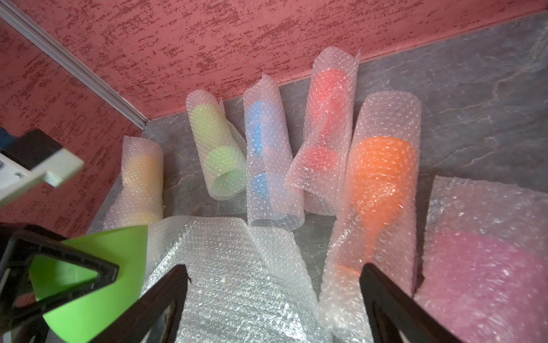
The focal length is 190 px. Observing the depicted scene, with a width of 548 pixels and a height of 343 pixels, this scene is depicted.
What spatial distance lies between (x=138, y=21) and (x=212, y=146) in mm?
388

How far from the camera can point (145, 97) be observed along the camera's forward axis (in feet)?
2.357

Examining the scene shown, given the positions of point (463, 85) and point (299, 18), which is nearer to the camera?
point (463, 85)

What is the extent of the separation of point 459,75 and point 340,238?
37.8 cm

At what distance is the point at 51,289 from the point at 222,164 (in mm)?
253

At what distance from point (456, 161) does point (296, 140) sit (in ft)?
0.886

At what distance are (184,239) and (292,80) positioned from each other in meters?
0.468

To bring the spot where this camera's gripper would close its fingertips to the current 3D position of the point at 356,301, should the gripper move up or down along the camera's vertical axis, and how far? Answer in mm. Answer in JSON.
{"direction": "down", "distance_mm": 76}

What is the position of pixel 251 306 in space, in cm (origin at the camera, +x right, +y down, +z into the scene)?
(-2.9, 19.9, 29.8)

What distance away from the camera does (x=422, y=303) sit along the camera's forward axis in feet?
0.601

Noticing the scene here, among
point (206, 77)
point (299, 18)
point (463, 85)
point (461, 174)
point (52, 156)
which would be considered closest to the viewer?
point (52, 156)

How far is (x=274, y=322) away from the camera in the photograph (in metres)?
0.277

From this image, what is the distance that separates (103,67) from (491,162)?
983 millimetres

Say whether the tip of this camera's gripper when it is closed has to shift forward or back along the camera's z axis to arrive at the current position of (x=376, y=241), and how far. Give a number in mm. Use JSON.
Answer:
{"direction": "forward", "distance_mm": 116}

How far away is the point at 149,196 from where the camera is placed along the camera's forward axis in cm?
45.0

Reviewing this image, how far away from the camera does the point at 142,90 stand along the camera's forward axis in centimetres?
68.7

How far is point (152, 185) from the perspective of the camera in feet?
1.550

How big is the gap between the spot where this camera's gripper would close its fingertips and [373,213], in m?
0.181

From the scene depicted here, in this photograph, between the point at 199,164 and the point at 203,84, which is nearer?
the point at 199,164

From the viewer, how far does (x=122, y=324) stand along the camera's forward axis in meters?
0.060

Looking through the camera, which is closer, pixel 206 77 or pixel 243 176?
pixel 243 176

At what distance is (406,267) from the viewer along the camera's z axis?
194mm

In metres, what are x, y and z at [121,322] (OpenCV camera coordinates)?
(-0.047, 0.045, 0.061)

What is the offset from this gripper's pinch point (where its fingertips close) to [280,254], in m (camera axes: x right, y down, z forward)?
(0.013, 0.062, 0.177)

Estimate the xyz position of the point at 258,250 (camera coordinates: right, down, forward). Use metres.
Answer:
(-0.020, 0.133, 0.334)

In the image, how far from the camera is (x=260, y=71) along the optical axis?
1.848 ft

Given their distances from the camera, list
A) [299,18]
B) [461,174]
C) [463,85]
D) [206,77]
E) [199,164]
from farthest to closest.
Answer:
1. [206,77]
2. [199,164]
3. [299,18]
4. [463,85]
5. [461,174]
